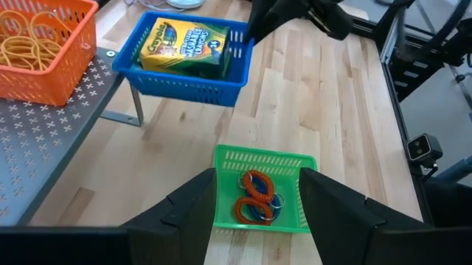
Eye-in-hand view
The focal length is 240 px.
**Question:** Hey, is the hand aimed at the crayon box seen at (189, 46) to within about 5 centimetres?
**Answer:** No

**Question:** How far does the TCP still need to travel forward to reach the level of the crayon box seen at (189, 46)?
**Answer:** ~21.1 centimetres

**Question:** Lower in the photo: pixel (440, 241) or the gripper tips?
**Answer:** Pixel (440, 241)

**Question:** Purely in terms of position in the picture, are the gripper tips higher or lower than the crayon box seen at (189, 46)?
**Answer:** Lower

